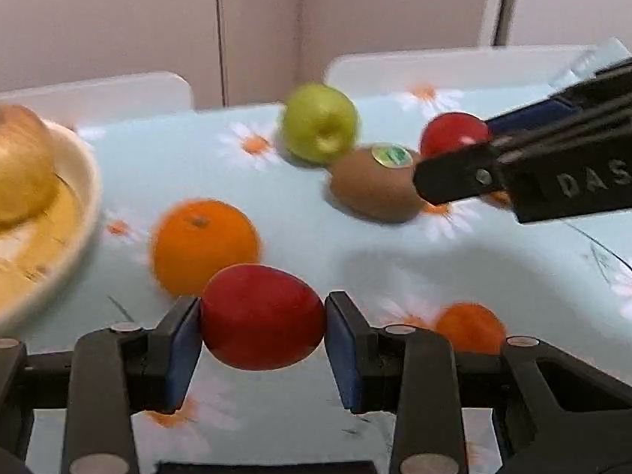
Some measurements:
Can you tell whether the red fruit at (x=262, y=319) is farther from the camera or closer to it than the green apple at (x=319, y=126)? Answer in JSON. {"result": "closer"}
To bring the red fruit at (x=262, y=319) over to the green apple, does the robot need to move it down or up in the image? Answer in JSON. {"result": "up"}
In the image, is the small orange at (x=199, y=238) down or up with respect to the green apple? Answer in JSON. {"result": "down"}
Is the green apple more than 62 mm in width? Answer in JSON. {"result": false}
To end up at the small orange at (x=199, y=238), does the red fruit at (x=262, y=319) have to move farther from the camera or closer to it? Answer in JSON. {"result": "farther"}
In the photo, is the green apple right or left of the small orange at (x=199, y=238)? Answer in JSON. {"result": "right"}
